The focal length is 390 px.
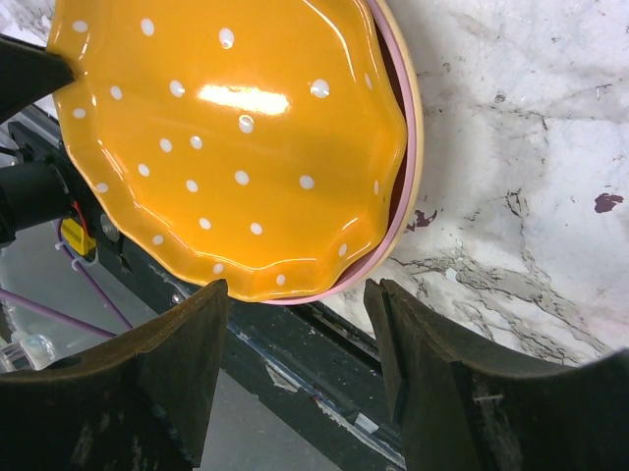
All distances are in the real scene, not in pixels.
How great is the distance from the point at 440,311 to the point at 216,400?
29.3 cm

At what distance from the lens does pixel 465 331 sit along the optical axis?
93 mm

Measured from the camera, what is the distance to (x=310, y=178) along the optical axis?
7.90 inches

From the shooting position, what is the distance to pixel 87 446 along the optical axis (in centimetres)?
6.3

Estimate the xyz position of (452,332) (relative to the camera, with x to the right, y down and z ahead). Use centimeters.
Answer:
(3.2, 2.2, 9.1)

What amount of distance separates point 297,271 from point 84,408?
0.553 feet

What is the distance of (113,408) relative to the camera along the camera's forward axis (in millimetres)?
69

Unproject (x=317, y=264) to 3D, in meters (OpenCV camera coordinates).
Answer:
(0.000, 0.015, 0.220)

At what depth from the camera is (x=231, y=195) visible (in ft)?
0.735

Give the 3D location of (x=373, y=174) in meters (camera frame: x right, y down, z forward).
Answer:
(0.026, -0.030, 0.179)

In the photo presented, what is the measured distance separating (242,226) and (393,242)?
0.316 feet

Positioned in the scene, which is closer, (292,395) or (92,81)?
(92,81)

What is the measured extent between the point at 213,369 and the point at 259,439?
305 mm

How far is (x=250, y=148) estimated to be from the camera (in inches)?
8.09

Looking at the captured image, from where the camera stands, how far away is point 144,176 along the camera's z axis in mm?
235

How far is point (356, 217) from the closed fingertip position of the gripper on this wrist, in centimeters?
6.4

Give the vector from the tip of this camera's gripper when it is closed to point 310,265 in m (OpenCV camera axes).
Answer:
(0.002, -0.004, 0.074)

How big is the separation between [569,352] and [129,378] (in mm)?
198

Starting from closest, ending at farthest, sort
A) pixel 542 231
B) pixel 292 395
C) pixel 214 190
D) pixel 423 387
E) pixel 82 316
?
1. pixel 423 387
2. pixel 542 231
3. pixel 214 190
4. pixel 292 395
5. pixel 82 316

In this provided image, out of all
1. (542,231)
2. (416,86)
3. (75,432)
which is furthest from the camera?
(542,231)

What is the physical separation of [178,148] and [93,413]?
18.2 cm

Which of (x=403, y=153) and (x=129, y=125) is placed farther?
(x=129, y=125)

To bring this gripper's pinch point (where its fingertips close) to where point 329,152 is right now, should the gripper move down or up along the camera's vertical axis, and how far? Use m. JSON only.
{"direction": "up", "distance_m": 0.062}

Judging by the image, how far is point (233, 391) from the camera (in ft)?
1.251

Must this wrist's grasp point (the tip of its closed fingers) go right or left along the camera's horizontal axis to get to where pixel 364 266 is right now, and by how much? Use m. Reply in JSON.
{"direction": "right", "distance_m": 0.029}

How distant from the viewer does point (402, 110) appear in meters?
0.156

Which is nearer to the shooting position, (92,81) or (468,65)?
(468,65)
